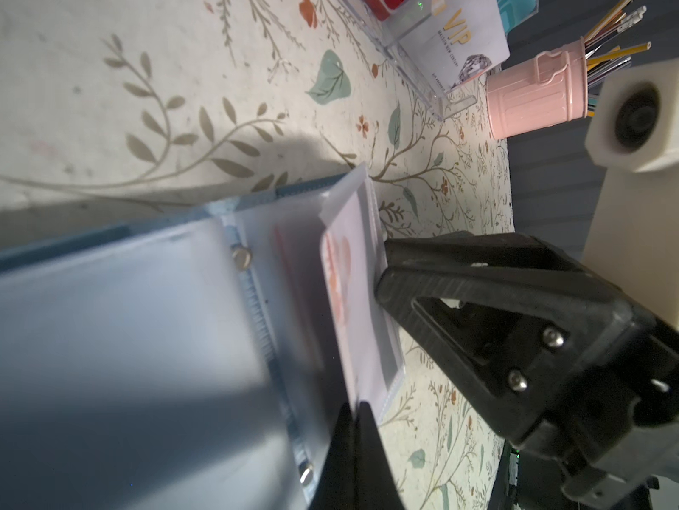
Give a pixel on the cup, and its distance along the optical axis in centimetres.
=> [532, 97], 38 cm
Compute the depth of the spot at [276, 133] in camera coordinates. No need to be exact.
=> 10 cm or so.
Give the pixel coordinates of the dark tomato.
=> I can't find the dark tomato in this picture.
